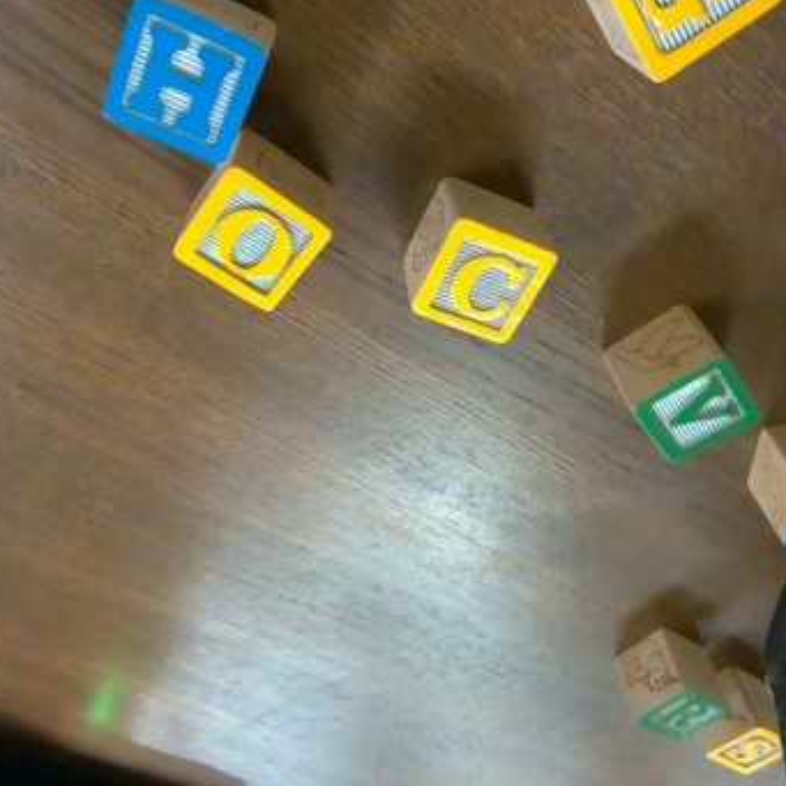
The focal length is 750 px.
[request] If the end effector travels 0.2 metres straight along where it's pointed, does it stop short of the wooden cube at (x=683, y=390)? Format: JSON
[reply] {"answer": false}
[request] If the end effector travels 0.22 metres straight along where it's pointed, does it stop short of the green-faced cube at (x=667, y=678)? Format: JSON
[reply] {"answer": false}
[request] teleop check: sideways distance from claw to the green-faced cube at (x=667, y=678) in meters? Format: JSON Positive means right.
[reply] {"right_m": 0.134}
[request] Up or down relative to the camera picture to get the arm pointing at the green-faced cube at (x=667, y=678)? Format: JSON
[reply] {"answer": "down"}
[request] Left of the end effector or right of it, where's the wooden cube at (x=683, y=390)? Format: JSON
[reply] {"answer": "right"}
